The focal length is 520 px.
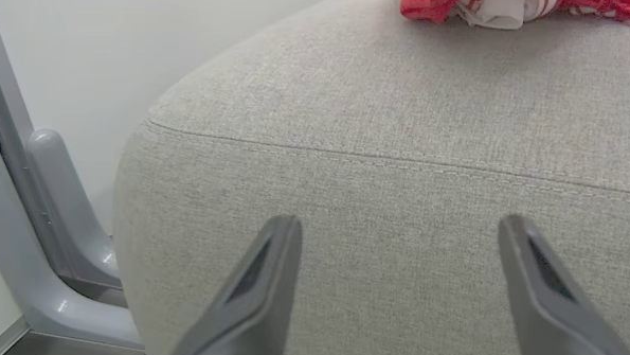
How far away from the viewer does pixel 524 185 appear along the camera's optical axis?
24.4cm

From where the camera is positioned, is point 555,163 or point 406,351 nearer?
point 555,163

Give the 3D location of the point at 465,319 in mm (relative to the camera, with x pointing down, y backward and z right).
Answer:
(75, -264, 78)

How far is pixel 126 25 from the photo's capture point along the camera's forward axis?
684 millimetres

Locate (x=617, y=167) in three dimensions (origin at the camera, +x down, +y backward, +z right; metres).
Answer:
(-0.005, -0.231, 0.146)

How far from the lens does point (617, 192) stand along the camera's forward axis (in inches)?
8.89

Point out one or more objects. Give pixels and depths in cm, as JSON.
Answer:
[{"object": "grey seat", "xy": [586, 178], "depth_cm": 23.4}]

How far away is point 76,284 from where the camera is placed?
0.651 metres

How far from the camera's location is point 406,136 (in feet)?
0.922

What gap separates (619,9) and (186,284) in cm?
35.4

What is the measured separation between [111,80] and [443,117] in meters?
0.509

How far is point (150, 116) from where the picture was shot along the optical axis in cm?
38.0

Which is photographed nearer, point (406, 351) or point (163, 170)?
point (406, 351)

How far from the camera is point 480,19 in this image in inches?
14.25

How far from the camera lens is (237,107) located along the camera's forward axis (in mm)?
339

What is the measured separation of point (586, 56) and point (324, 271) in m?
0.208

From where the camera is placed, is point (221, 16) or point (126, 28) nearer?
point (126, 28)

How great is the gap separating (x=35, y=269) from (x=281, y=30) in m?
0.369
